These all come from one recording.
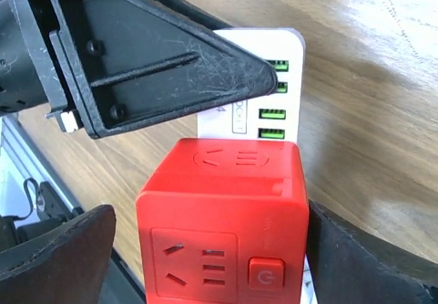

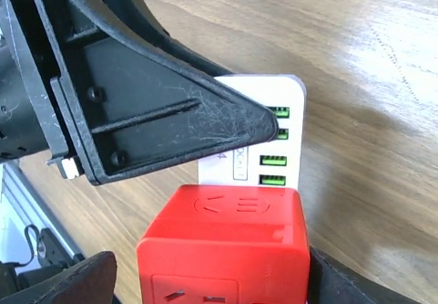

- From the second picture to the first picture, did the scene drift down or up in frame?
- Up.
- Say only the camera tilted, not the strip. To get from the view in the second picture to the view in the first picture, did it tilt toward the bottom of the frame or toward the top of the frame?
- Toward the bottom of the frame.
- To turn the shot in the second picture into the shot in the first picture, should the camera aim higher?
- No.
